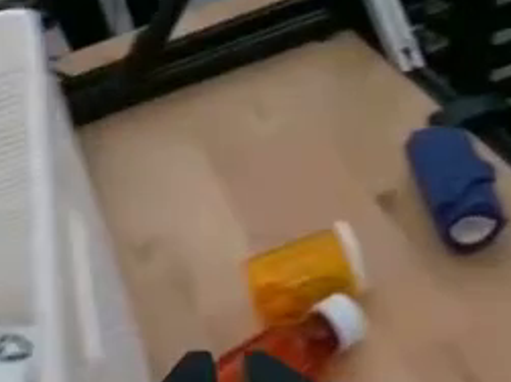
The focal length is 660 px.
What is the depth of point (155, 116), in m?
0.62
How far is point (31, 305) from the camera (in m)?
0.40
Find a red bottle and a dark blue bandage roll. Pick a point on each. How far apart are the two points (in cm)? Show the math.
Red bottle: pixel (310, 340), depth: about 36.5 cm
Dark blue bandage roll: pixel (455, 175), depth: about 40.1 cm
Offset in the image plane: about 13.6 cm
Depth offset = 40.1 - 36.5 = 3.6 cm
Straight-line distance = sqrt(offset in the image plane^2 + depth offset^2) = sqrt(13.6^2 + 3.6^2) = 14.1 cm
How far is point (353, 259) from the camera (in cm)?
38.2
